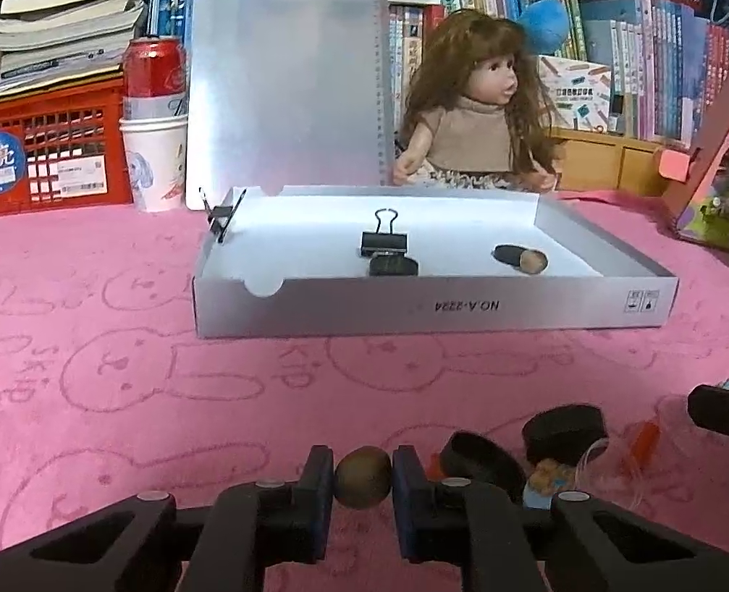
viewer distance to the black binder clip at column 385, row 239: 39.3 centimeters
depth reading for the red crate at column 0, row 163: 52.6 centimeters
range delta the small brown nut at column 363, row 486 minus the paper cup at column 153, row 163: -38.1 centimeters
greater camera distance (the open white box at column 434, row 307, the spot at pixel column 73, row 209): the spot at pixel column 73, row 209
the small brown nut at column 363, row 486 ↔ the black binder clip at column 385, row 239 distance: 27.7 centimeters
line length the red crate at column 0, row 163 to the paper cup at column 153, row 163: 22.0 centimeters
